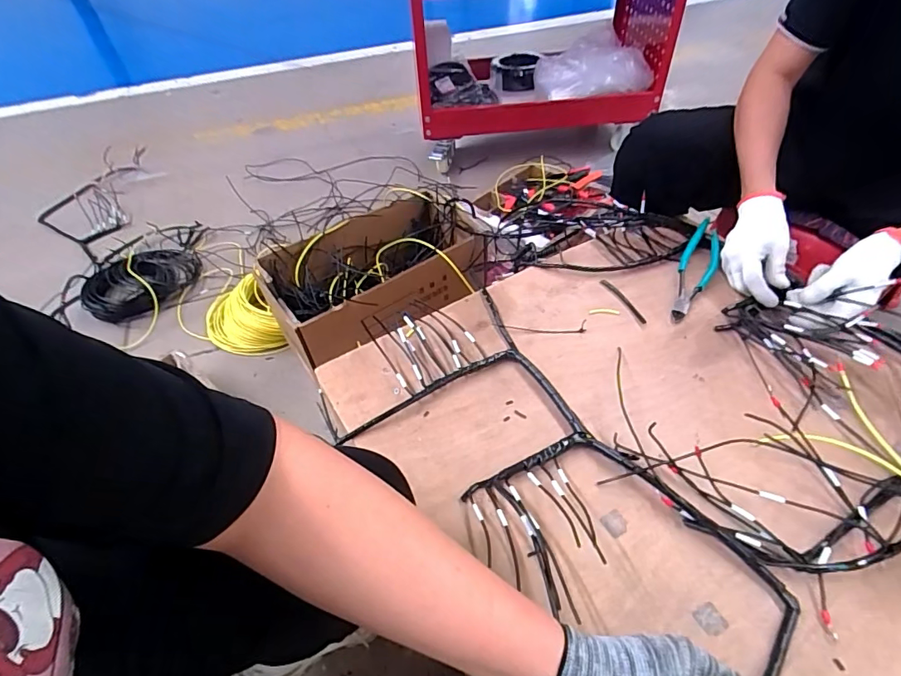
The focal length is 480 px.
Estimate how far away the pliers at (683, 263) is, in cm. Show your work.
Edge pixels: (716, 229), (671, 316)
Physical span across the line of sight: about 14.5 cm
Span in the image = sqrt((716 - 671)^2 + (316 - 229)^2) = 98 px
Distance = focal length * physical span / span in the image = 480 * 14.5 / 98 = 71.0 cm
